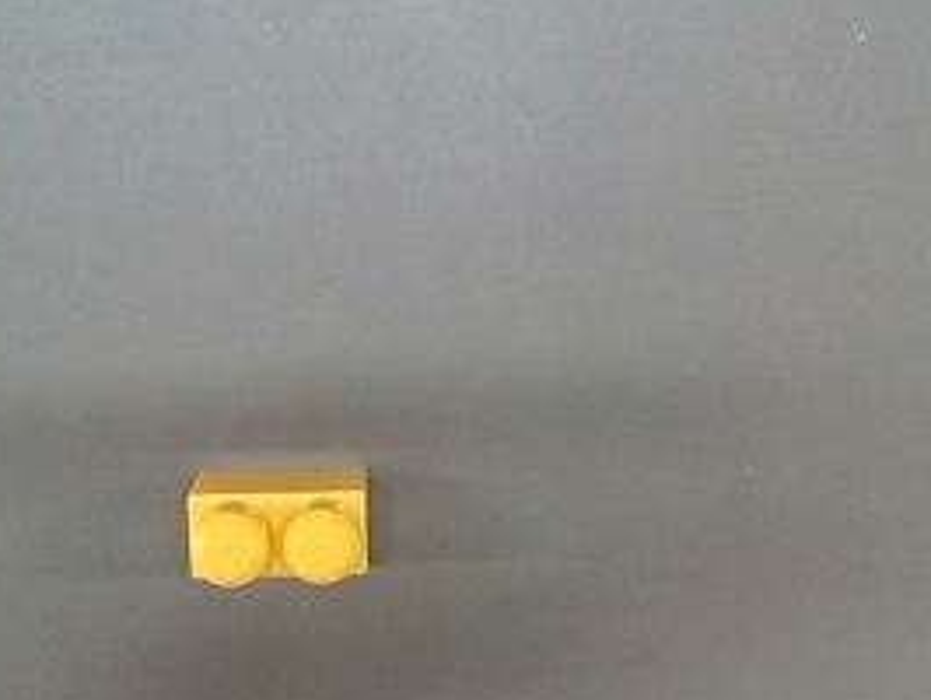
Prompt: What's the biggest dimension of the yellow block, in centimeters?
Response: about 6.0 cm

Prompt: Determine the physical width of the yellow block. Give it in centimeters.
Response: about 3.7 cm

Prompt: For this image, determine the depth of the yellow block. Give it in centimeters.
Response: about 46.7 cm

